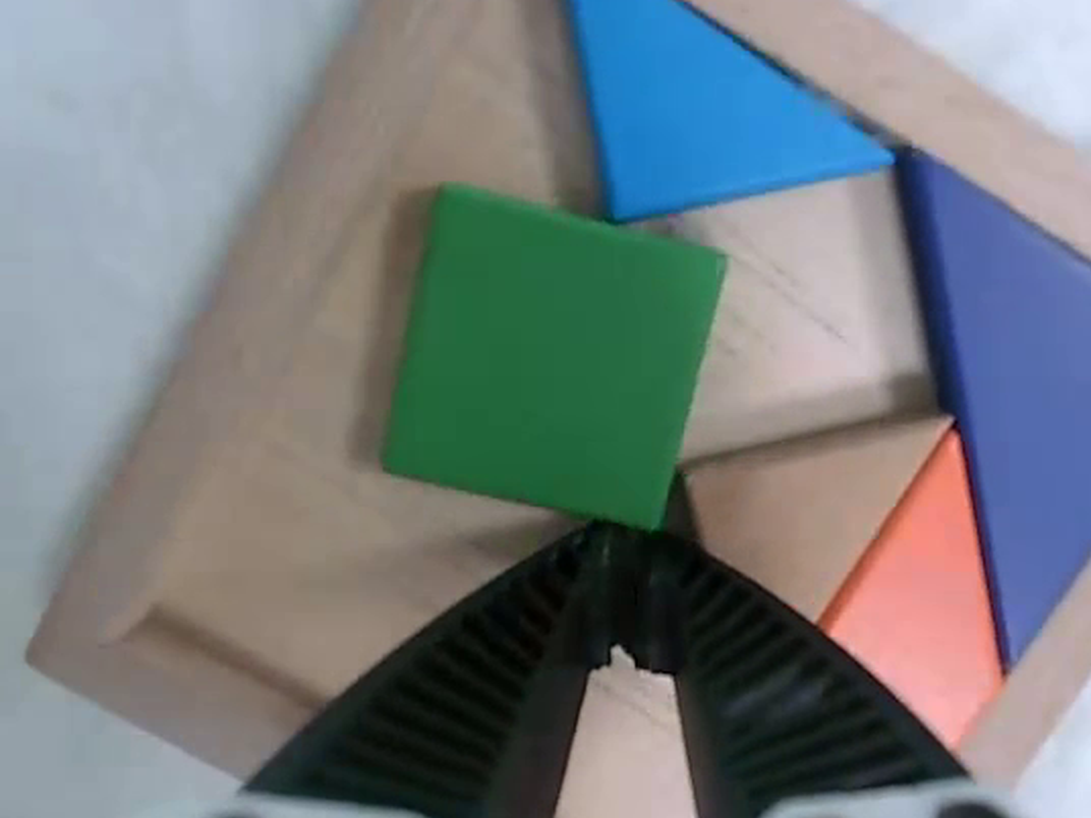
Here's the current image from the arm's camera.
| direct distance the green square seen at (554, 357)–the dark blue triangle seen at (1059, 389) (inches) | 2.5 |
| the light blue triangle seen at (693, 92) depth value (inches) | 4.5 |
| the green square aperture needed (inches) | 1.5 |
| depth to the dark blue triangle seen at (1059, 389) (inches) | 4.6 |
